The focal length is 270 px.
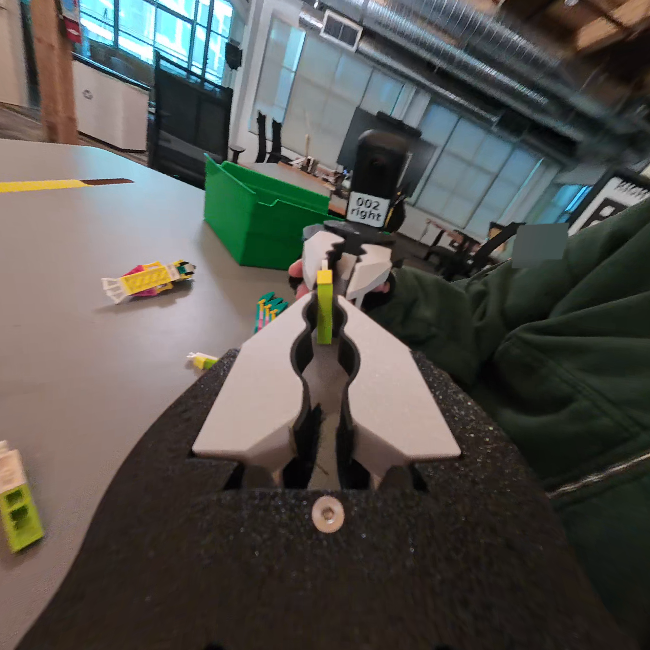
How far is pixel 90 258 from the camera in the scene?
0.902 feet

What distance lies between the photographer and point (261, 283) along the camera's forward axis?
1.229ft

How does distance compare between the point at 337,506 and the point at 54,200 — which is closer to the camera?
the point at 337,506

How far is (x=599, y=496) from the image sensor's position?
0.195 m

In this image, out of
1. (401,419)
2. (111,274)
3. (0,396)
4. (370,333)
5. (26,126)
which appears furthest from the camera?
(26,126)

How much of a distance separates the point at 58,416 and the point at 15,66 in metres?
5.585

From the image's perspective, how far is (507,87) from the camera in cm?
410.9

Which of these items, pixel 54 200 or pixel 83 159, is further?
pixel 83 159

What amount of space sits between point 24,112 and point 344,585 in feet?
17.719

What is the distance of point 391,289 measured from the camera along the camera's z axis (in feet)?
0.826

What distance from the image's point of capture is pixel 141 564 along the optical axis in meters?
0.043

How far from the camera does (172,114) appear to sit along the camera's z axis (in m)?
1.727

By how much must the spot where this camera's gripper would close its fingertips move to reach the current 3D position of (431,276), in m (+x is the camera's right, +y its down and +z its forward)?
(0.138, -0.048, 0.203)

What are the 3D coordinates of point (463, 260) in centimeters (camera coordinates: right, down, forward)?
(156.5, -72.4, 307.8)

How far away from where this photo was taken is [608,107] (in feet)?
12.036

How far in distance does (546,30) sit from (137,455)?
20.236ft

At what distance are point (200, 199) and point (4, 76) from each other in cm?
501.0

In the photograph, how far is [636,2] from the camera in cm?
282.6

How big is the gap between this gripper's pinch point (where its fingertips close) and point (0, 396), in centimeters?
18.2

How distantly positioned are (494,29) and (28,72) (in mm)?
5804

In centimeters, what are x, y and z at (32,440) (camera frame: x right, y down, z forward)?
(-14.5, 5.7, 13.5)

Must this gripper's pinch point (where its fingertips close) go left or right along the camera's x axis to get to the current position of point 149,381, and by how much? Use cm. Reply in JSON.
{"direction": "left", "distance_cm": 12.1}

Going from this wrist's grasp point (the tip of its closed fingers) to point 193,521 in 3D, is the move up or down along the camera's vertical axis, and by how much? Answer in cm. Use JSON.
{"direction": "down", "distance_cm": 5.0}

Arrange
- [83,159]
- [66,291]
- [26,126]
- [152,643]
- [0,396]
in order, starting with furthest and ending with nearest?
[26,126], [83,159], [66,291], [0,396], [152,643]

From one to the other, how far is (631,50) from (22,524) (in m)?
5.846

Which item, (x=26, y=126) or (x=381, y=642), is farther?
(x=26, y=126)

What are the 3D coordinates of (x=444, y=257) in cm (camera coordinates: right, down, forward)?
(143.8, -81.0, 328.7)
